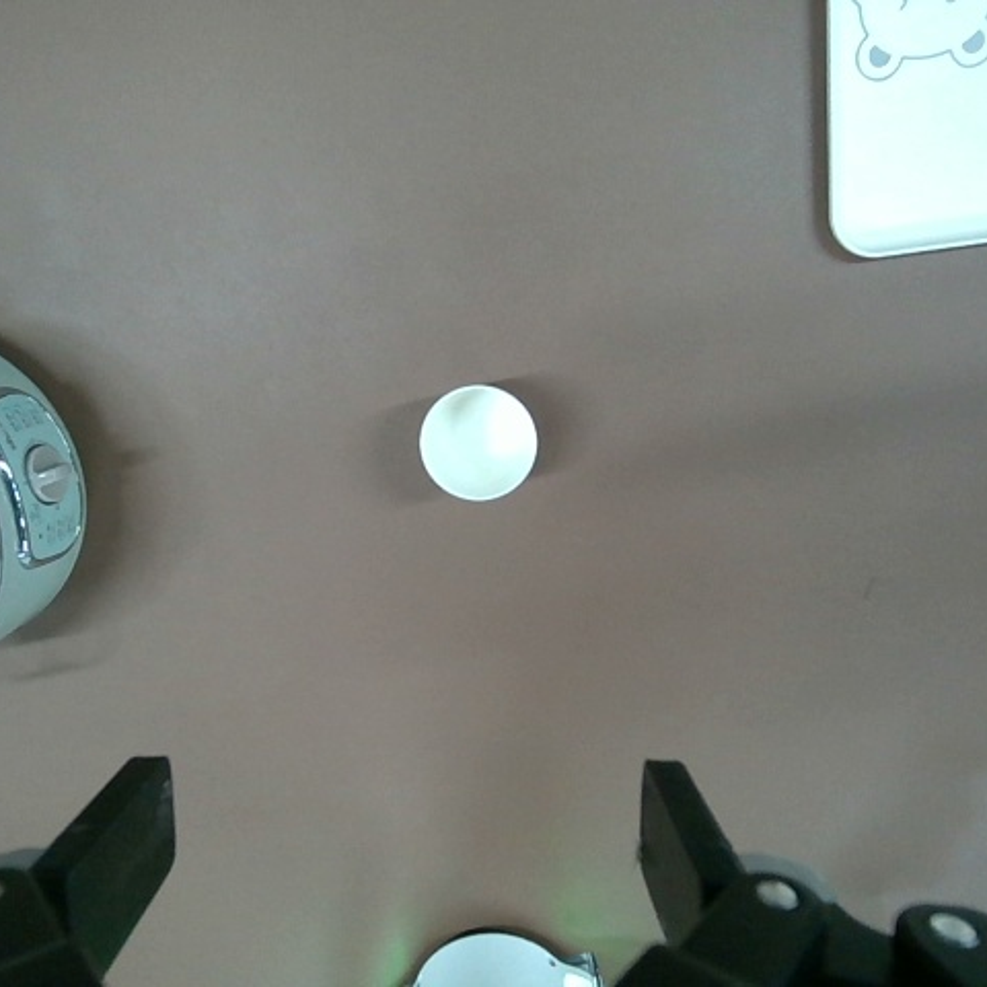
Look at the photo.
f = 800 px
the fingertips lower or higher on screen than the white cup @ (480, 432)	lower
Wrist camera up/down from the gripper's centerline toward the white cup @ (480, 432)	up
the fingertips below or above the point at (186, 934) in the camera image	above
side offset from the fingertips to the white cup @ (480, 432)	right 1 inch
